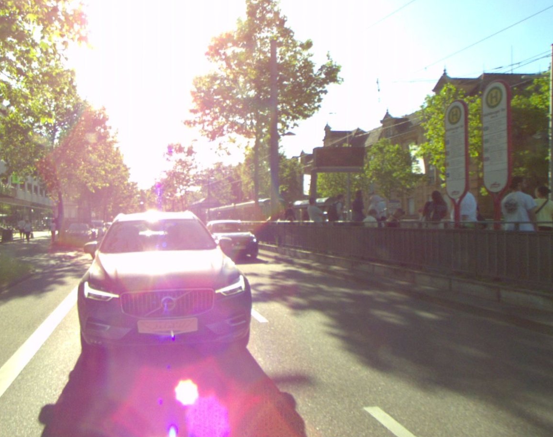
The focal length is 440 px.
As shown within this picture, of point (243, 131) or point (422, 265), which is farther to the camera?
point (243, 131)

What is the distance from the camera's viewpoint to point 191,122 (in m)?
22.0

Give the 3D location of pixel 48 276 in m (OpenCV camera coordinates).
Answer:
(-7.01, 1.78, 12.14)

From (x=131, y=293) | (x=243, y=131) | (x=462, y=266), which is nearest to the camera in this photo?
(x=131, y=293)

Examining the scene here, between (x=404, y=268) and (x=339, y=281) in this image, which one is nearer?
(x=404, y=268)

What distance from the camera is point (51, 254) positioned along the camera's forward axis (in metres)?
19.4

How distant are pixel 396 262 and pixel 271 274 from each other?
3.59 metres

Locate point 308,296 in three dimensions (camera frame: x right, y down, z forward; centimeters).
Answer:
(52, 159, 937)

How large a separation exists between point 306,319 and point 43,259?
1405 cm

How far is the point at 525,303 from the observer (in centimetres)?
708

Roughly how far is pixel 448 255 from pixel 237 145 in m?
19.0

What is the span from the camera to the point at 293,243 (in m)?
15.9

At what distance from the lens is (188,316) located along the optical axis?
423 cm

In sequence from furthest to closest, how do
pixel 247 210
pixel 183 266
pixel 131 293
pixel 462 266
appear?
pixel 247 210, pixel 462 266, pixel 183 266, pixel 131 293

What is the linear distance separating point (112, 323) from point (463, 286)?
6.25 meters

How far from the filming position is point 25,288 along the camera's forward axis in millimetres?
9871

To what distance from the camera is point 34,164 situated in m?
23.6

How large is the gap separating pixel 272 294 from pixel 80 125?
774 inches

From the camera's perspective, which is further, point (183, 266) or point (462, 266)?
point (462, 266)

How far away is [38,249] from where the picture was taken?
21531 mm

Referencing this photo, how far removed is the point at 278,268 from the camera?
46.0 feet

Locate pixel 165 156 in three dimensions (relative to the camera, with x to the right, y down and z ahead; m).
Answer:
(-14.78, -8.26, 55.69)

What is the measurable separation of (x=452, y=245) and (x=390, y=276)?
1.79 metres
